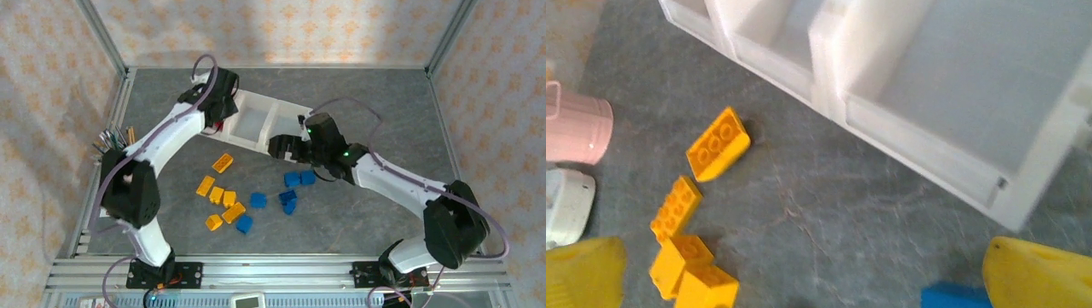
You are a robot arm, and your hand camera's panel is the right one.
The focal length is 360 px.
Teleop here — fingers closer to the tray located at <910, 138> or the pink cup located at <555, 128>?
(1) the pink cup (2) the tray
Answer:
2
